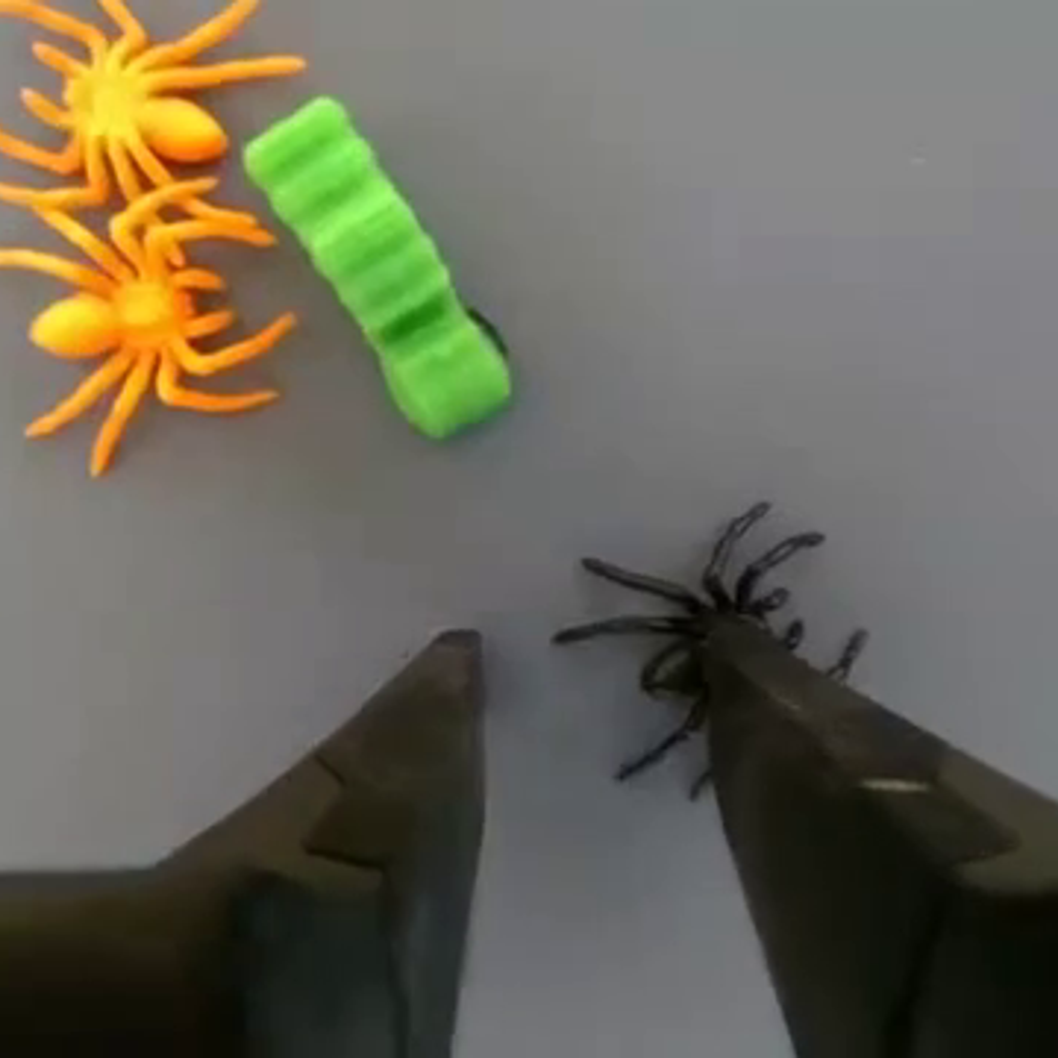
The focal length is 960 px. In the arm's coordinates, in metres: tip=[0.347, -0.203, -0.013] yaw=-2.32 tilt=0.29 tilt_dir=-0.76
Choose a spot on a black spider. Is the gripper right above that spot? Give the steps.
Black spider: at (703, 624)
Spot straight below the gripper: (590, 684)
Error right in the image ≈ 0.012 m
Error up in the image ≈ 0.007 m
Image right, in the arm's axes = (cos(yaw), sin(yaw)) = (cos(-2.32), sin(-2.32)) = (-0.681, -0.732)
Image up, in the arm's axes = (-sin(yaw), cos(yaw)) = (0.732, -0.681)
Move = error right · image right + error up · image up = 0.012 · (-0.681, -0.732) + 0.007 · (0.732, -0.681) = (-0.003, -0.014) m
Goal = tip + move = (0.347, -0.203) + (-0.003, -0.014) = (0.344, -0.217) m
Distance to move = √((-0.003)² + (-0.014)²) = 0.014 m
Lined up (within 0.02 m)? 0.014 < 0.02, so yes
